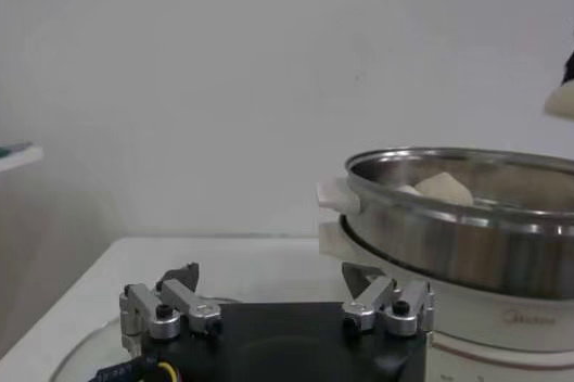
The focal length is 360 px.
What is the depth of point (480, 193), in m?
0.503
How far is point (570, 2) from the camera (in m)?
0.620
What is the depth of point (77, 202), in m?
0.766
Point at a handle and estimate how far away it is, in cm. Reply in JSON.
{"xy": [337, 198], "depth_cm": 39.1}
